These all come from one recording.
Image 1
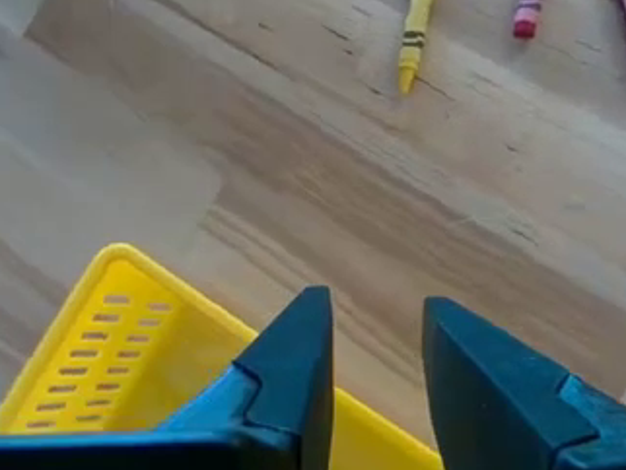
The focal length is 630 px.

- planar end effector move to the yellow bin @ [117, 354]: Left by 9.0 cm and down by 7.5 cm.
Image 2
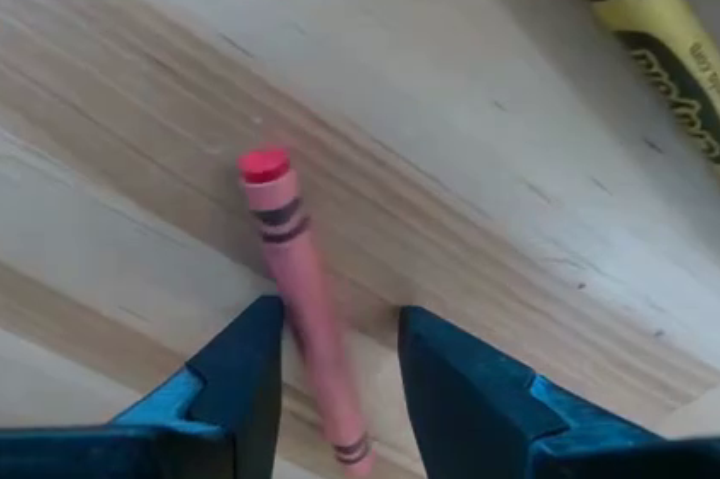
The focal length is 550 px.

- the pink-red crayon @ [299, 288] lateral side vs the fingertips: Left.
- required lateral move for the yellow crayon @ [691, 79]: Right.
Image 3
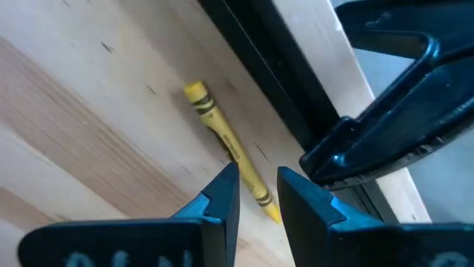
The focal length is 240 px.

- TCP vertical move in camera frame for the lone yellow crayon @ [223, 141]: Up.
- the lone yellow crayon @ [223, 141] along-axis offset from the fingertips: 1.1 cm.
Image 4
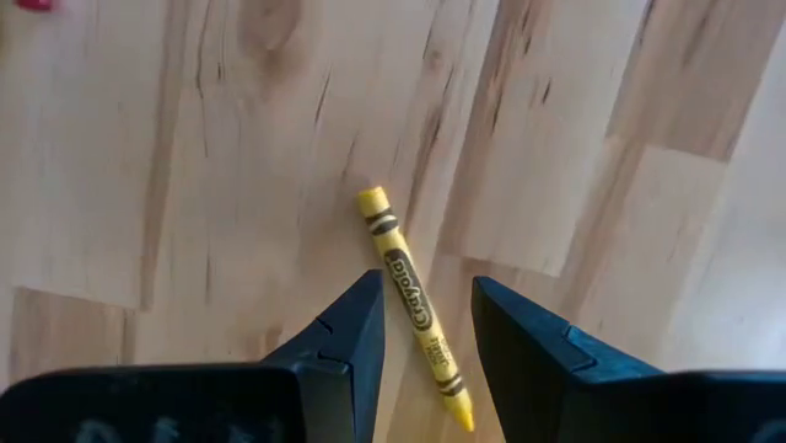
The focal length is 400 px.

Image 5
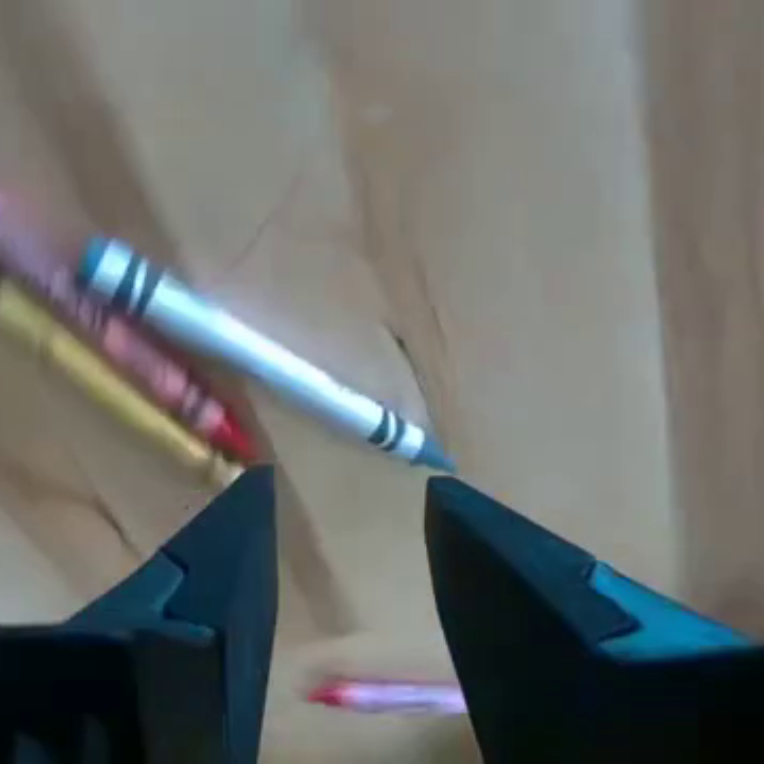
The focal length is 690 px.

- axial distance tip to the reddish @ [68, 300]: 3.9 cm.
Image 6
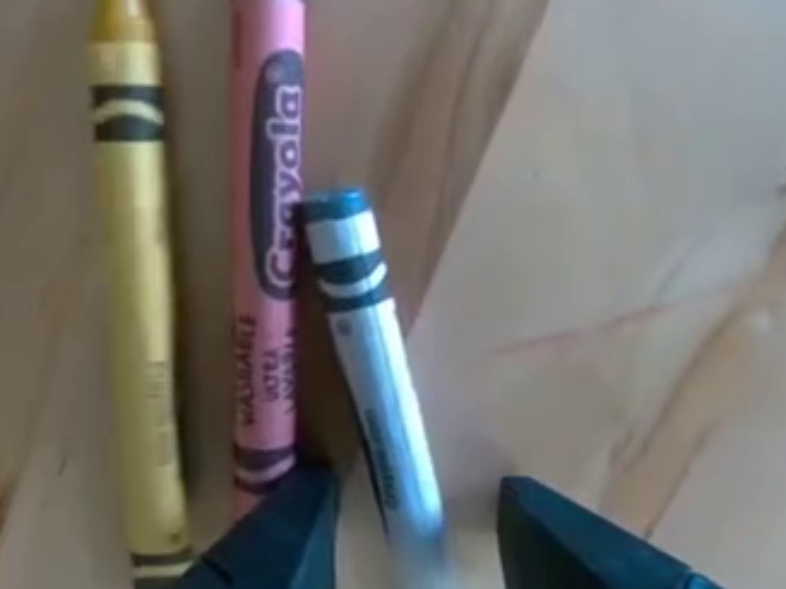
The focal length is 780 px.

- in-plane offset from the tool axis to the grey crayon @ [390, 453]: Left by 0.7 cm and up by 1.4 cm.
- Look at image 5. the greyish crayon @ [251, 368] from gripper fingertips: 4.8 cm.
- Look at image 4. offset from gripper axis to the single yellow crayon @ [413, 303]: Left by 0.6 cm and down by 1.6 cm.
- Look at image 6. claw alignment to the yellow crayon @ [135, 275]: Left by 3.5 cm and up by 3.5 cm.
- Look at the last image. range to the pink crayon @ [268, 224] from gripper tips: 4.7 cm.
